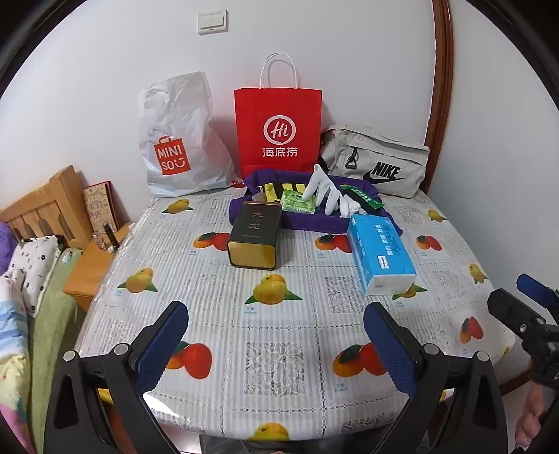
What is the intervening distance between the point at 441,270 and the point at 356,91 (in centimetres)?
58.8

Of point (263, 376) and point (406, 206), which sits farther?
point (406, 206)

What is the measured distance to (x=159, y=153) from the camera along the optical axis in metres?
0.44

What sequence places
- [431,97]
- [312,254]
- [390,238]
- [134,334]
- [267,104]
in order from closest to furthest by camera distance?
[134,334]
[390,238]
[312,254]
[267,104]
[431,97]

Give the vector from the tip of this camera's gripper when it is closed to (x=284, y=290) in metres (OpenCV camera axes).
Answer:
(0.014, 0.042, 0.209)

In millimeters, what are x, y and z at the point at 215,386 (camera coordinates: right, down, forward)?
(-78, 184, 221)

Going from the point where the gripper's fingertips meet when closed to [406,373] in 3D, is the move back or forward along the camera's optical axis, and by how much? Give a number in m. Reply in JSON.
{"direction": "back", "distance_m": 0.070}

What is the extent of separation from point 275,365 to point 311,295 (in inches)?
5.00

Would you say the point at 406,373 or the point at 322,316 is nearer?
the point at 406,373

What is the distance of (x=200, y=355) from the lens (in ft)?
0.83

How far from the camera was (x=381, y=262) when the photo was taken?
308mm

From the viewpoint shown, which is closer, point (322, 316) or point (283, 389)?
point (283, 389)

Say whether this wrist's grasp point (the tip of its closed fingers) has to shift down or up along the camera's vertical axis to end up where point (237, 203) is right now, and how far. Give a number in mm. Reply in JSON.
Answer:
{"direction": "up", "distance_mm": 118}

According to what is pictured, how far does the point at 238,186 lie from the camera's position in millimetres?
589

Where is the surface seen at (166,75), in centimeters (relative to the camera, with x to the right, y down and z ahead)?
(-34.0, -51.9, 44.7)

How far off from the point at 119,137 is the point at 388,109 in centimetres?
95.8

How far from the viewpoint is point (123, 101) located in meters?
0.47

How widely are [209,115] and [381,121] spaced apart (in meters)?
0.57

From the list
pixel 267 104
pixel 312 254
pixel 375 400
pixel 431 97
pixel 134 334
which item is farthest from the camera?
pixel 431 97

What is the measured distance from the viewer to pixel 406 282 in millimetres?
306

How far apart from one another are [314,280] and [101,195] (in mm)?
846

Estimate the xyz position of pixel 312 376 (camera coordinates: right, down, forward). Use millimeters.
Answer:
(46, 173, 236)

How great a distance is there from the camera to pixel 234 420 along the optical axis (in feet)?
0.62

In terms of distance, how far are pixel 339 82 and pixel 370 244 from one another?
541 millimetres

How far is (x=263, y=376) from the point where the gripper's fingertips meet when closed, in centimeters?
17.3

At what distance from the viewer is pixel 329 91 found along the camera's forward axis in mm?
539

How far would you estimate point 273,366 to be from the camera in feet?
0.81
